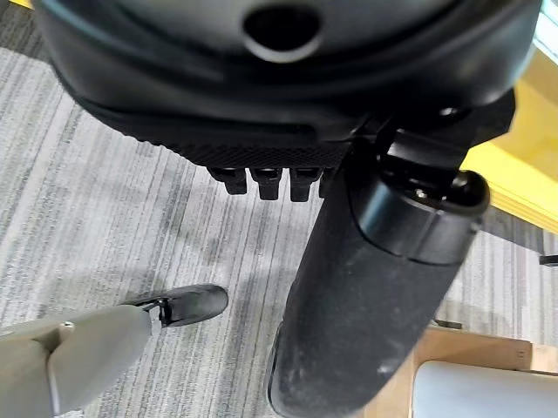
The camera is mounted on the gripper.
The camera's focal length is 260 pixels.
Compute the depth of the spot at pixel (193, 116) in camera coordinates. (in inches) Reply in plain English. From where the picture was taken, the spot at pixel (193, 116) is about 2 inches away.
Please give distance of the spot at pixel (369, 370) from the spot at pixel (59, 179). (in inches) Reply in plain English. Going straight from the spot at pixel (369, 370) to the spot at pixel (59, 179) covers 25 inches.
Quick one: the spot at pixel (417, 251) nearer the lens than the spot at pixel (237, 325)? yes
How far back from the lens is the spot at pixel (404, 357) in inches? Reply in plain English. Along the camera's viewing axis, the spot at pixel (404, 357) is 3 inches out.
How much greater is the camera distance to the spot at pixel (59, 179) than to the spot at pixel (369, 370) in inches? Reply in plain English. The extra depth of the spot at pixel (59, 179) over the spot at pixel (369, 370) is 17 inches.
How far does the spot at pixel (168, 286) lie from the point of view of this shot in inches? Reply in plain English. The distance from the camera to the spot at pixel (168, 286) is 21 inches.
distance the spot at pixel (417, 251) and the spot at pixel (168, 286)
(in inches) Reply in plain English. The estimated distance from the spot at pixel (168, 286) to the spot at pixel (417, 251) is 22 inches.
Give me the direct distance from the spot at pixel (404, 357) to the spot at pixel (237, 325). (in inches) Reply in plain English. The spot at pixel (404, 357) and the spot at pixel (237, 325) sit about 21 inches from each other.
